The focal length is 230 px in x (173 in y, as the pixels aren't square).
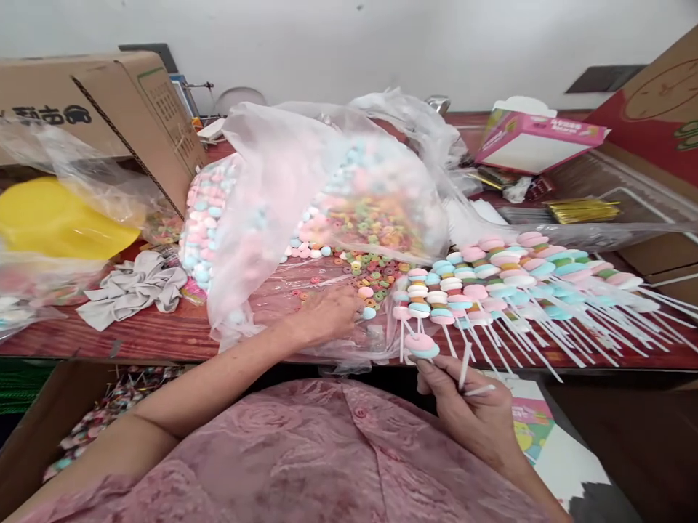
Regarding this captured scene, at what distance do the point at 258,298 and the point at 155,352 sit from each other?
189mm

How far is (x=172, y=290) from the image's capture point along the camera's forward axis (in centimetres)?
33.3

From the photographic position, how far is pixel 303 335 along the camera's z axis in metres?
0.261

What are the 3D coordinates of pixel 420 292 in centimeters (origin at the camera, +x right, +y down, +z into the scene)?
(10.6, 6.4, 39.7)

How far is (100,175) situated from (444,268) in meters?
0.571

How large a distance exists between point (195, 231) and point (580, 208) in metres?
0.735

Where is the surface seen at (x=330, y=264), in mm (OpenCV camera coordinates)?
(-40, 8, 443)

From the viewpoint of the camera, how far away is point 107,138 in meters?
0.266

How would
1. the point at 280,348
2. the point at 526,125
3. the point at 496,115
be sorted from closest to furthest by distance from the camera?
the point at 280,348 → the point at 526,125 → the point at 496,115

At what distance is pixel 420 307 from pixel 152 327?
16.91 inches

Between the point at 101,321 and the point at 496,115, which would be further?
the point at 496,115

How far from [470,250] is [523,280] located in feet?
0.261

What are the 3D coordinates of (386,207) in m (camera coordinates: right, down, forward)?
(0.064, -0.137, 0.463)

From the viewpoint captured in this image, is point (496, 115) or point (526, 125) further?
point (496, 115)

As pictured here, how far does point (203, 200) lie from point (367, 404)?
0.477m

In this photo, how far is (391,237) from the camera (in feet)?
1.408

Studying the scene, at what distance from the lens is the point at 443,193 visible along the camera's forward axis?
0.513 m

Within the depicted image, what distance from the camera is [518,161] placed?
2.048 feet

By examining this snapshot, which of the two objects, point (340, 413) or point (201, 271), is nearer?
point (340, 413)

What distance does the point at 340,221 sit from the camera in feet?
1.451

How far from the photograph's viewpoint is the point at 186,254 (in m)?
0.345

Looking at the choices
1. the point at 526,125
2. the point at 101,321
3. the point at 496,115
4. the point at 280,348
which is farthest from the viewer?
the point at 496,115

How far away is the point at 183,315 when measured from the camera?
0.326m
